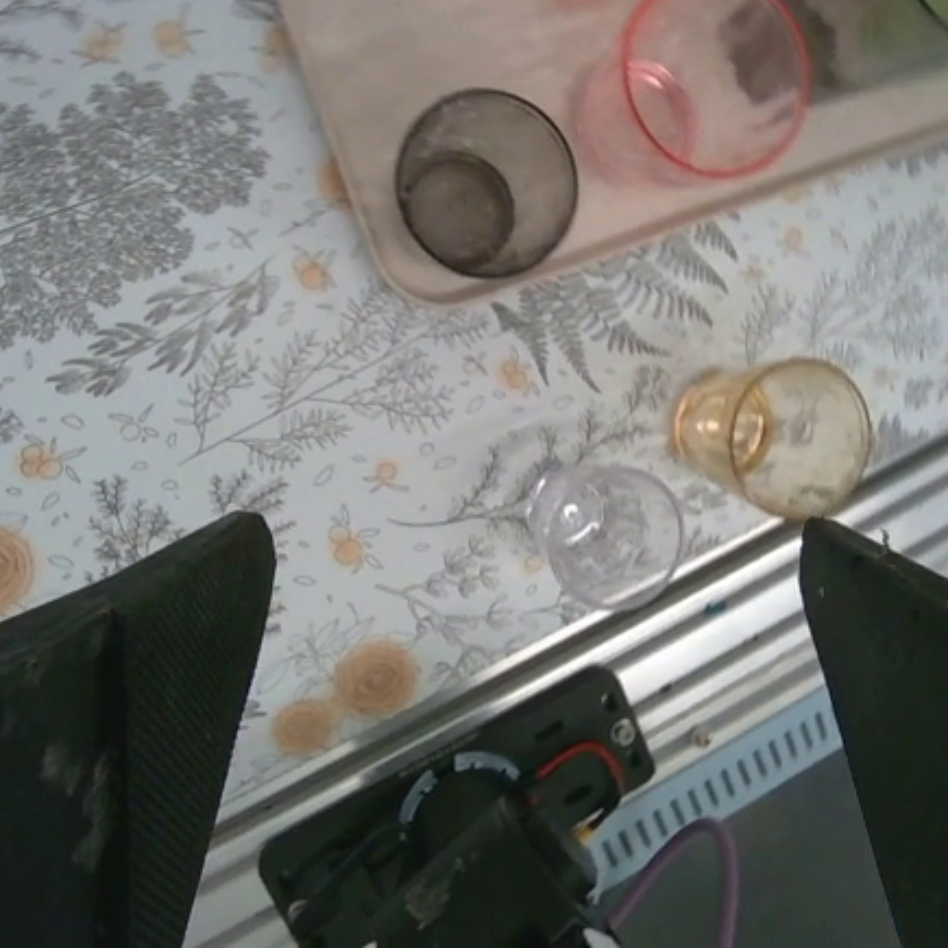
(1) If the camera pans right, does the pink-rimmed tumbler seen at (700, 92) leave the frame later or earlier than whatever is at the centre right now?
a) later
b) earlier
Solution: a
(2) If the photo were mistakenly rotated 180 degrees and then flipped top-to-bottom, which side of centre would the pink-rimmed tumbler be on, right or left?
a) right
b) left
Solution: b
